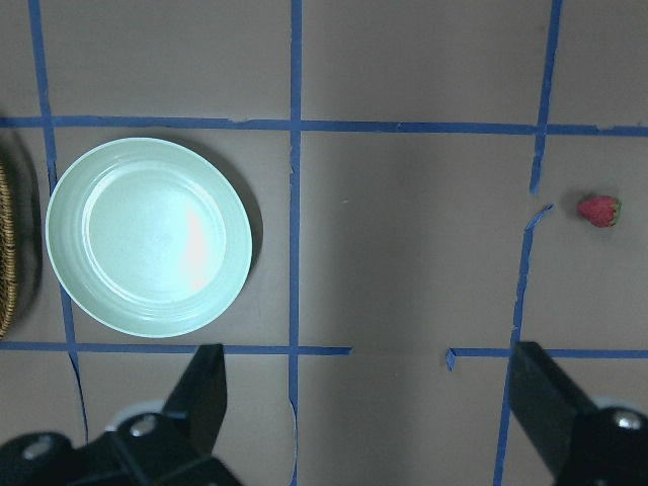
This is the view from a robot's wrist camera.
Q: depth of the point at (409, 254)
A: By my estimate, the point at (409, 254) is 0.481 metres from the camera.
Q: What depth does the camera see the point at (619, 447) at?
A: The estimated depth of the point at (619, 447) from the camera is 0.093 metres.
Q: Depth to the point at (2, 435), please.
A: Seen from the camera, the point at (2, 435) lies at a depth of 0.526 metres.
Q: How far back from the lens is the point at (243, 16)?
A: By my estimate, the point at (243, 16) is 0.426 metres from the camera.
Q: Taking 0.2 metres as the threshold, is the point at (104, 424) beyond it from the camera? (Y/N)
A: Y
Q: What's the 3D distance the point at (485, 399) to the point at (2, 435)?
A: From the point at (485, 399) to the point at (2, 435) it is 0.539 metres.
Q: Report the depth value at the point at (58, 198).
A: The range from the camera to the point at (58, 198) is 0.441 metres.
